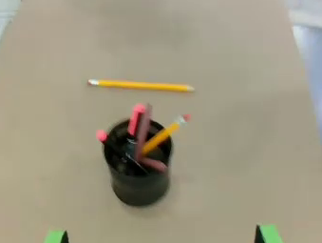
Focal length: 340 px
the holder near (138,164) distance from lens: 17.0 inches
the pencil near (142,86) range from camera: 22.6 inches
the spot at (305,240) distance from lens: 17.1 inches
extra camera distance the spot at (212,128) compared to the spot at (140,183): 5.4 inches
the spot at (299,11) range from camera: 88.0 inches
